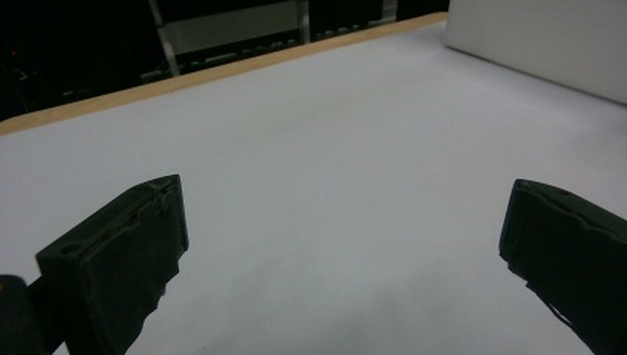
Q: I need to know: is the point at (x=271, y=96) nearer the camera than the point at (x=488, y=332) is?
A: No
Q: If I drew a straight line from the point at (x=488, y=332) to the point at (x=271, y=96), how long would it be, in millimeters? Leave out the unit.
A: 302
Q: Camera distance of the point at (x=487, y=28), in millimeters? Leave out the unit.
A: 402
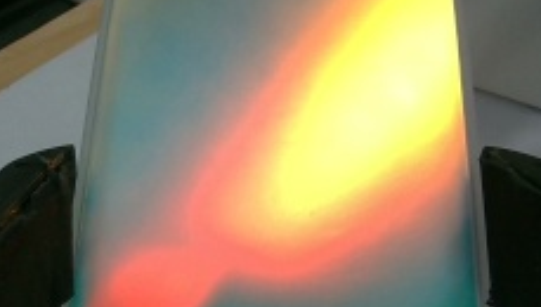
Q: I need to know: is the point at (x=343, y=142) nearer the camera than the point at (x=20, y=275) is?
A: No
Q: If I drew a straight line from the point at (x=421, y=123) to the point at (x=20, y=275), how long would it be, in millimeters? Leave out the unit.
A: 69
Q: Camera distance of the point at (x=289, y=270), in millimeters? Leave out the unit.
A: 87
